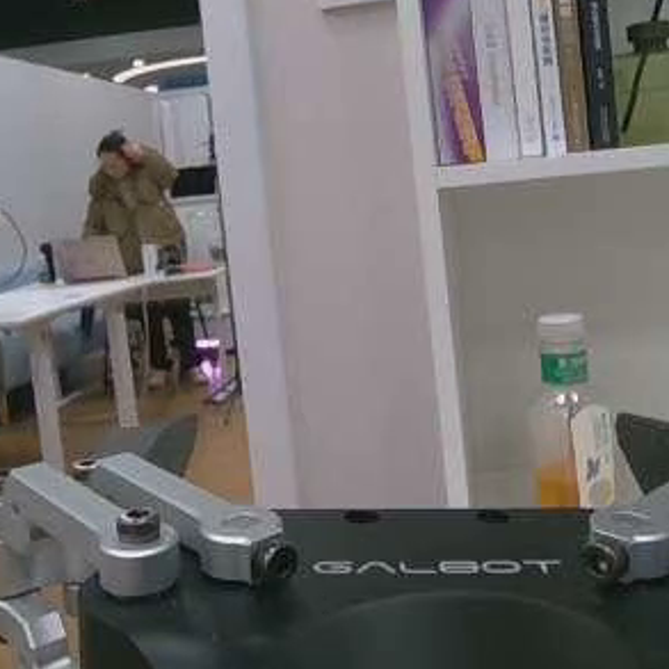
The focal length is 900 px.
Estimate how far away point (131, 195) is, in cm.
465.5
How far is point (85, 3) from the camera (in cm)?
691.4
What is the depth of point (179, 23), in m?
6.74
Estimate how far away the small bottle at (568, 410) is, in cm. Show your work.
True span ≈ 6.2 cm
Opposite edges: (531, 413), (604, 408)
Apparent span = √((604 - 531)² + (413 - 408)²) = 73 px
Distance = focal length · true span / apparent span = 900 · 6.2 / 73 = 76.4 cm
